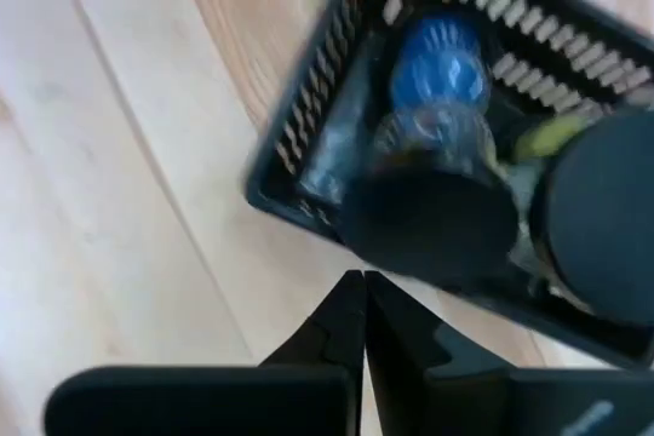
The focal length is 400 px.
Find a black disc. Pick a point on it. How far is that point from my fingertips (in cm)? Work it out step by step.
Where the fingertips would meet: at (364, 286), depth ≈ 10.9 cm
Black disc: at (631, 183), depth ≈ 8.2 cm
Forward = object depth − fingertip depth = 8.2 − 10.9 = -2.7 cm
Right of the fingertips ≈ 5.4 cm
Down from the fingertips ≈ -2.6 cm
Total distance = √(forward² + right² + down²) = √((-2.7)² + 5.4² + (-2.6)²) = 6.6 cm
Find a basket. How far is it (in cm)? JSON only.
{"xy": [572, 59], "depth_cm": 15.4}
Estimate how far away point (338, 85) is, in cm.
17.0
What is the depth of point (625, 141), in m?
0.083
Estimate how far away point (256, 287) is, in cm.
17.2
